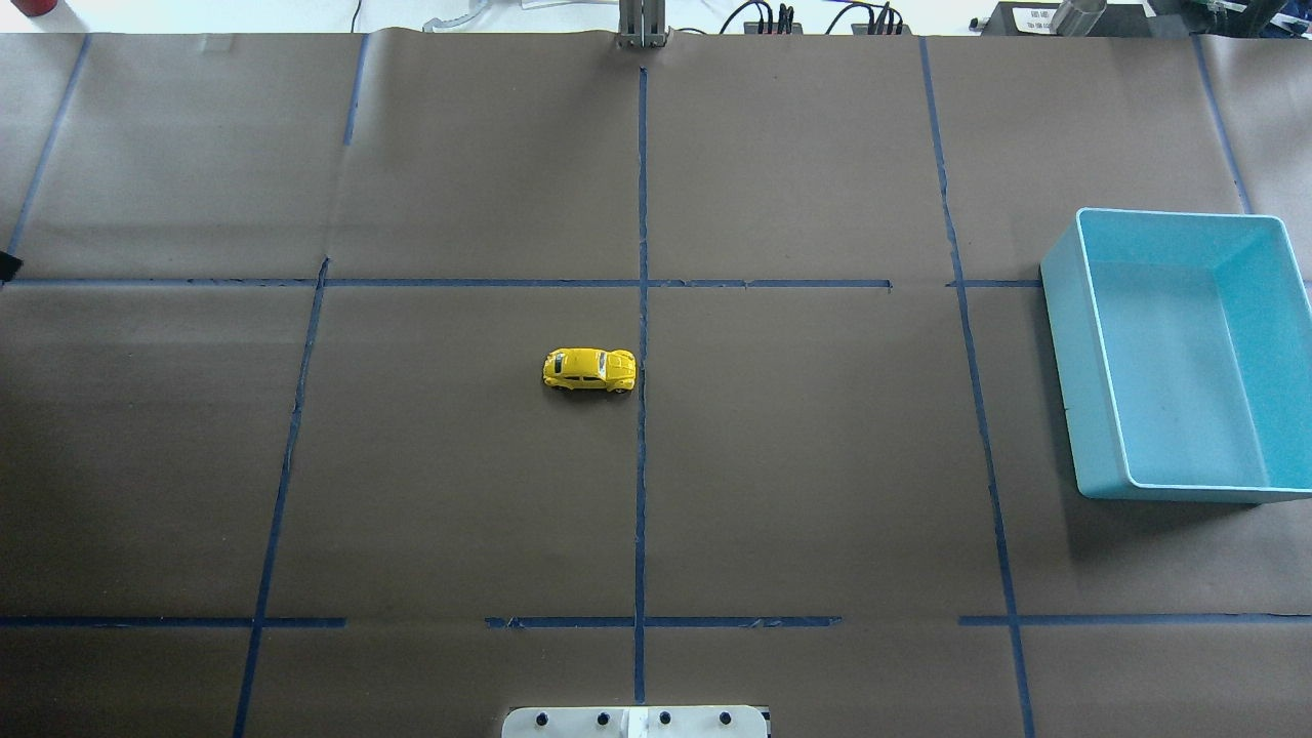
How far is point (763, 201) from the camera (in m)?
0.943
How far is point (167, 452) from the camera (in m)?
0.817
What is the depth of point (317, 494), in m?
0.797
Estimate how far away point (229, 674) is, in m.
0.734
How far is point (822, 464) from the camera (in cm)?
81.9
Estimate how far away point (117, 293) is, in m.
0.891
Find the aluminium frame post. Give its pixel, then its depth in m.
(642, 24), 0.991 m
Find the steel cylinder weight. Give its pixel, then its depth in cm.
(1072, 17), 107.6 cm
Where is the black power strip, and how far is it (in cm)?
(749, 18), 118.3 cm
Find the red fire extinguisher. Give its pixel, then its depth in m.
(29, 7), 1.168 m
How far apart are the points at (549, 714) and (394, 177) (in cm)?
68.6
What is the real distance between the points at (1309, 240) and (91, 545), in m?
1.507
